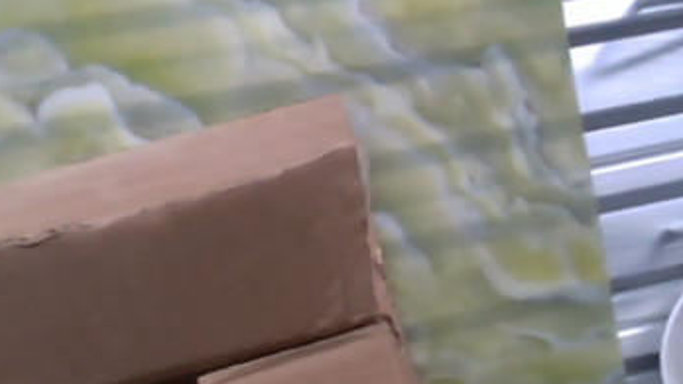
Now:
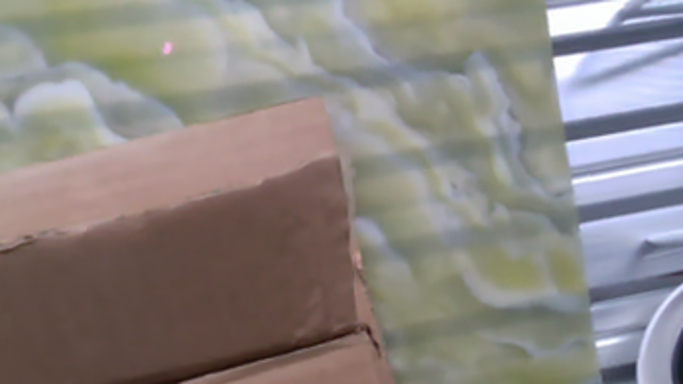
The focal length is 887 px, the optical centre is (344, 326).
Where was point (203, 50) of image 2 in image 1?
[222, 50]
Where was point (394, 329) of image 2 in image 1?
[415, 323]
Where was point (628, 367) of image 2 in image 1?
[652, 357]
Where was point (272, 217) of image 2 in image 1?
[292, 208]
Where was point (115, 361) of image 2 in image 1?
[141, 353]
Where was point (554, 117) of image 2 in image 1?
[571, 108]
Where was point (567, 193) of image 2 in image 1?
[586, 184]
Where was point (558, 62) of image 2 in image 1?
[574, 53]
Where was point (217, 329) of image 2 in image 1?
[240, 321]
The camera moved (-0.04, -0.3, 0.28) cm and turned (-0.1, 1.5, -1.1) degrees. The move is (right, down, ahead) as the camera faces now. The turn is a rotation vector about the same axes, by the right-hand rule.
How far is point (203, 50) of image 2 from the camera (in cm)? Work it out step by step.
Same point in image 1: (222, 50)
Lens distortion: small
Corrected for the turn = (222, 50) rotated by (0.1, -1.5, 1.1) degrees = (204, 45)
Disparity in y = 45 - 50 = -5 px, too small to triangulate
Estimated depth ~ 38.9 cm
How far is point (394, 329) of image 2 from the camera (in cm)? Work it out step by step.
Same point in image 1: (415, 323)
Lens distortion: small
Corrected for the turn = (415, 323) rotated by (0.1, -1.5, 1.1) degrees = (392, 323)
Disparity in y = 323 - 329 = -6 px, too small to triangulate
Estimated depth ~ 41.1 cm
